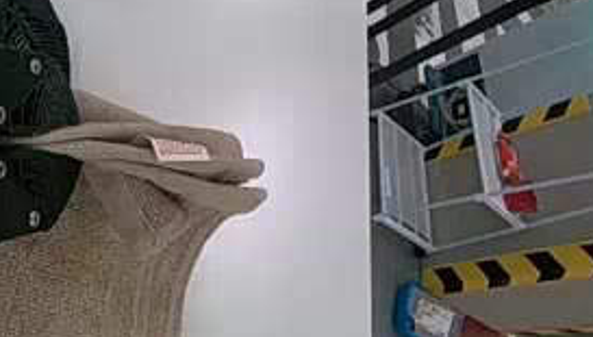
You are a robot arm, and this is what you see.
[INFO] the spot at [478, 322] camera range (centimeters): 255
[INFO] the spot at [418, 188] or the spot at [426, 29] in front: spot at [418, 188]
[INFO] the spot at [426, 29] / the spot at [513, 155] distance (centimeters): 159
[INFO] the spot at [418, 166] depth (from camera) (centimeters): 234
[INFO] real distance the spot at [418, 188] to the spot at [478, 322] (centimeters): 82
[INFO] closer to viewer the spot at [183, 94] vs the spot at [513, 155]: spot at [183, 94]
